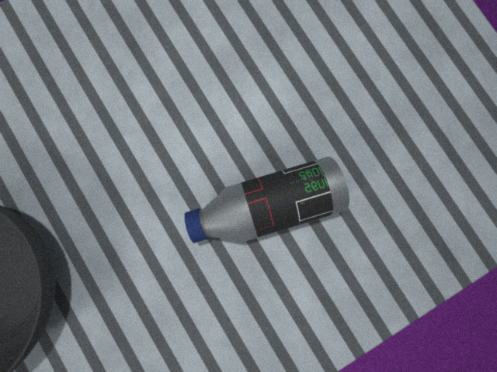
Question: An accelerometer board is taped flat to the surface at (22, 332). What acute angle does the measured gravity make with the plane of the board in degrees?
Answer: 58

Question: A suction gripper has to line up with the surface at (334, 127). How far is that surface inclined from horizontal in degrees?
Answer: 0

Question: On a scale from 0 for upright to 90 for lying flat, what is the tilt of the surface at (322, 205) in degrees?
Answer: 56

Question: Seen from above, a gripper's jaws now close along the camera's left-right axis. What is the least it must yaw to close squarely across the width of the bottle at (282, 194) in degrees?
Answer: 74

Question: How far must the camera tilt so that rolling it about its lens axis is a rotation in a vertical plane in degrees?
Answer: 85

